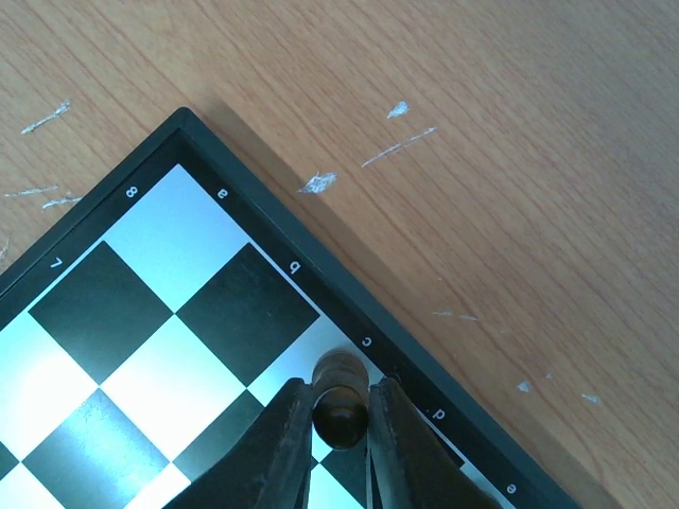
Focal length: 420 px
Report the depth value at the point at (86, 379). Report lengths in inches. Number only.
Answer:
4.9
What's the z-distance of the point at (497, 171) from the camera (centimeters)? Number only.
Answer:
14.6
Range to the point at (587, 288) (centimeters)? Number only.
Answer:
14.6
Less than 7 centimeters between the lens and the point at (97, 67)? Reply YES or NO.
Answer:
NO
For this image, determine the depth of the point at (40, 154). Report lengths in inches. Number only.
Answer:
5.6
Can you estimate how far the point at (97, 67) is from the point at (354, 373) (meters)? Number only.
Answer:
0.136
